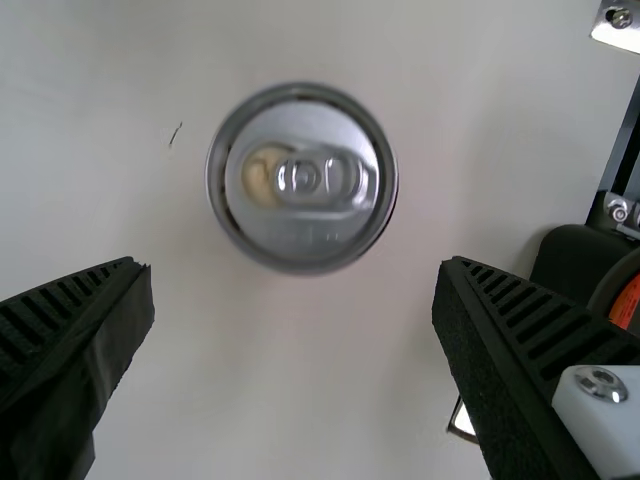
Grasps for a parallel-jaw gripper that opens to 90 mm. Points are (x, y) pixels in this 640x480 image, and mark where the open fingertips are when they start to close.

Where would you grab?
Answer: [[229, 262], [374, 124]]

